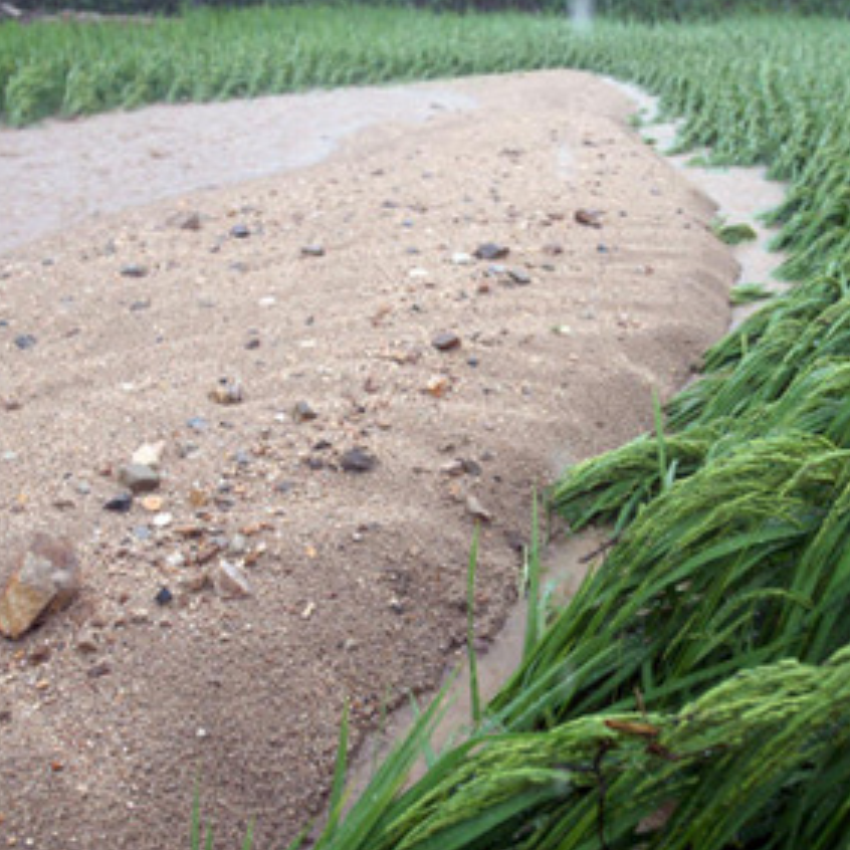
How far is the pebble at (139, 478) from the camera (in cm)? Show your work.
Edges: (117, 479), (161, 479)
True size ≈ 10.9 cm
Size in pixels = 161 - 117 = 44 px
Focal length ≈ 970 px
Depth = focal length · true size / size in pixels = 970 · 10.9 / 44 = 240.3 cm
